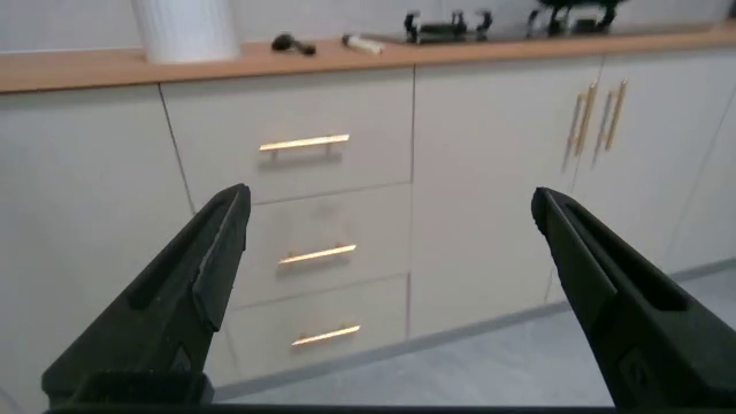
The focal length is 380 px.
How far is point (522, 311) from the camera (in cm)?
116.6
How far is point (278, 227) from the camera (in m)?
0.754
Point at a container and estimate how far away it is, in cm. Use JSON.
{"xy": [184, 29], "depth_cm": 57.0}
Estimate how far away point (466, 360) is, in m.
0.979
